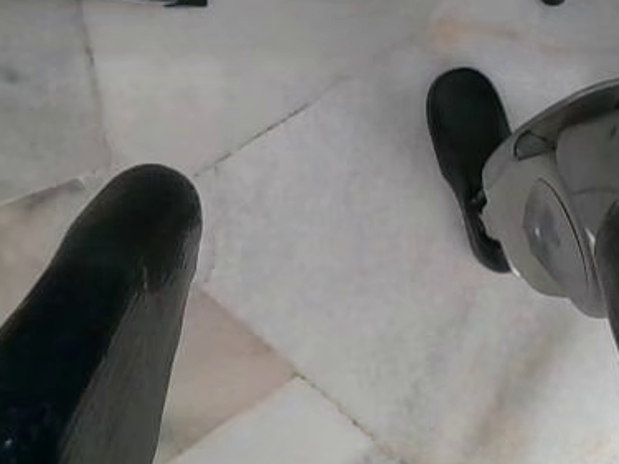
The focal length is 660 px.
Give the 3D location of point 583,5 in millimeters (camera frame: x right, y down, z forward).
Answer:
(226, -186, 526)

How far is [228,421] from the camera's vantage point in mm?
616

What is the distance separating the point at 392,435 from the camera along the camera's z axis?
609mm

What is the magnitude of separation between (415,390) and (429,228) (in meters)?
0.148

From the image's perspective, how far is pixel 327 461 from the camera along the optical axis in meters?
0.618

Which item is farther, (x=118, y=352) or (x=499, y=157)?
(x=499, y=157)

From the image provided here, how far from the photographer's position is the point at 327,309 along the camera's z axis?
1.949 feet

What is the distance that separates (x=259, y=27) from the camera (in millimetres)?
551

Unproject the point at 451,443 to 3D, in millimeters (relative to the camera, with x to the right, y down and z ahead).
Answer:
(130, 193, 607)

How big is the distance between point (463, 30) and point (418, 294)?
0.230 m

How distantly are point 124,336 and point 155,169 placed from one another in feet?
0.124

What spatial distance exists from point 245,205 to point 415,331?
0.613 feet

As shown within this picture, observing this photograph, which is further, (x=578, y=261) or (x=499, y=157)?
(x=499, y=157)

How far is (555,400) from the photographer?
1.935 ft

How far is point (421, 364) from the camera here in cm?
59.6

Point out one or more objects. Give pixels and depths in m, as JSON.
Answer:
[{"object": "marble floor", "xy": [314, 103], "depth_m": 0.561}]

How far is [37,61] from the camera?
1.842 feet
